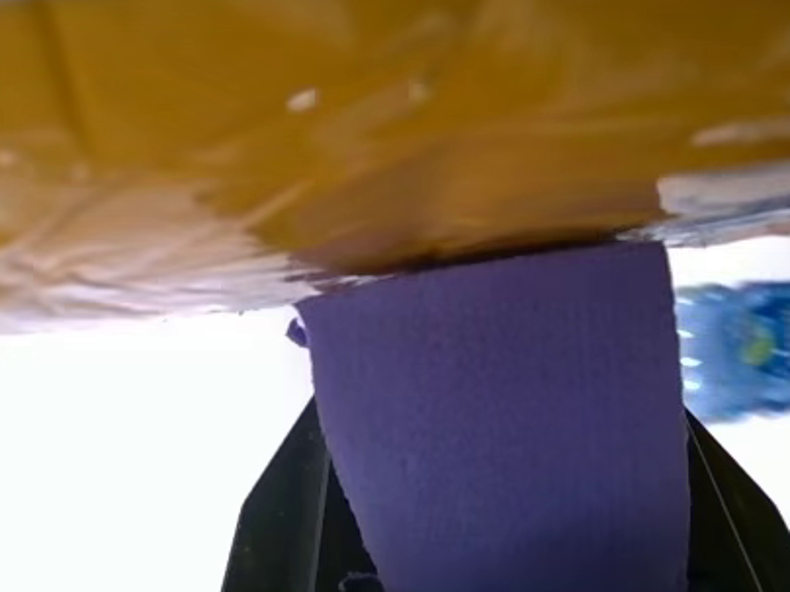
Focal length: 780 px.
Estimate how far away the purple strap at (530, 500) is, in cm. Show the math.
Actual size ≈ 2.6 cm
Edges: (359, 527), (684, 476)
Size in pixels = √((684 - 359)² + (527 - 476)²) = 329 px
Depth = focal length × actual size / size in pixels = 780 × 2.6 / 329 = 6.2 cm
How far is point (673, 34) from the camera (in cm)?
4.1
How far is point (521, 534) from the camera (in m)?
0.06
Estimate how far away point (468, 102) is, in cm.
4.4
